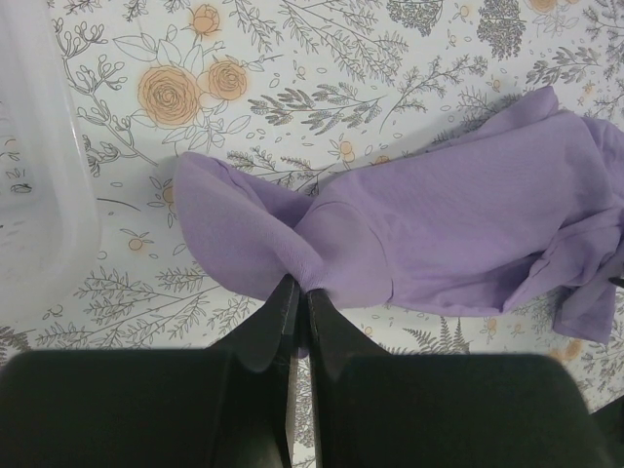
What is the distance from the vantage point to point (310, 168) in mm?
300

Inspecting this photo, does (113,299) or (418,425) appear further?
(113,299)

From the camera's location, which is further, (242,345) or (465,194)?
(465,194)

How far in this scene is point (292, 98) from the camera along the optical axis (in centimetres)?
28.5

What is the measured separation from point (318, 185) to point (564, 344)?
0.388 m

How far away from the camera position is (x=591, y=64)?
39.7 cm

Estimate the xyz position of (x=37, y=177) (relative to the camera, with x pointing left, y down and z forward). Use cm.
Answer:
(16.5, -3.7, 23.3)

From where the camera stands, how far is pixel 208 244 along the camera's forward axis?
0.613 ft

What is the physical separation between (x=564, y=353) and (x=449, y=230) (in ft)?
0.941

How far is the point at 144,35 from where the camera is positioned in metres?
0.242

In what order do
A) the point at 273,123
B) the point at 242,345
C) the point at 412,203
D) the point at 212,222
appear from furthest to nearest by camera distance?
the point at 412,203
the point at 273,123
the point at 212,222
the point at 242,345

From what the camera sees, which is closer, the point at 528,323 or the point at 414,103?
the point at 414,103

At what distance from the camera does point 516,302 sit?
34.7 cm

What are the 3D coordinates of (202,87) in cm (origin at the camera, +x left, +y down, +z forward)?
(7.0, -10.3, 26.0)

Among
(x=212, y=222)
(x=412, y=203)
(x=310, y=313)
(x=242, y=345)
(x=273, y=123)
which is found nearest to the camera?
(x=242, y=345)

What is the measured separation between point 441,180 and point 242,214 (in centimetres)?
19.0

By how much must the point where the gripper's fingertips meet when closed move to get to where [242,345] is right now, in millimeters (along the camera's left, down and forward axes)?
(12, 5, -69)

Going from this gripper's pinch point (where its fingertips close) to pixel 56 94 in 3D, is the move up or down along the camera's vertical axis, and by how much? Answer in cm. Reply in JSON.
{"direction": "up", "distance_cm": 7.3}

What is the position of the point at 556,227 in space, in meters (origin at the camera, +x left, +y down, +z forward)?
(-0.243, -0.010, 0.365)

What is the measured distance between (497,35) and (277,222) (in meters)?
0.308

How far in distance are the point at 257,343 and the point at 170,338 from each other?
0.740 ft

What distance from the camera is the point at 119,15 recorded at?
0.235 metres

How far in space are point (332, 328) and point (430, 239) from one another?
251mm

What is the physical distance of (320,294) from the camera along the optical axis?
0.120m

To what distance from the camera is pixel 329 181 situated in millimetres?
308

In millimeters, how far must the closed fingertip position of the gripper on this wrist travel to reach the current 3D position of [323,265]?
13

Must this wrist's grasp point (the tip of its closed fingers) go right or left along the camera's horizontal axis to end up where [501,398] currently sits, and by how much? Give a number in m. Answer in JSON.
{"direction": "right", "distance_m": 0.017}
